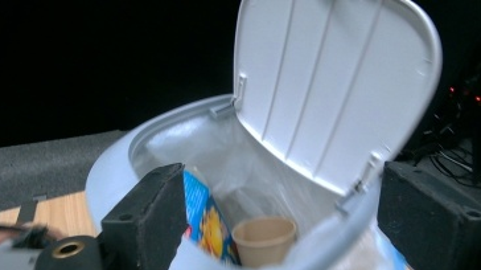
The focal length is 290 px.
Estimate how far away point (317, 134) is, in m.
0.24
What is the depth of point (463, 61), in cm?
136.4
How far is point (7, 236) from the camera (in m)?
0.28
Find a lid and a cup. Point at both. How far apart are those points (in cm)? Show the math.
Lid: at (338, 60), depth ≈ 20.5 cm
Cup: at (264, 234), depth ≈ 36.0 cm
Offset across the image ≈ 17.3 cm
Depth offset = 36.0 - 20.5 = 15.5 cm
Total distance = √(offset across the image² + depth offset²) = √(17.3² + 15.5²) = 23.2 cm
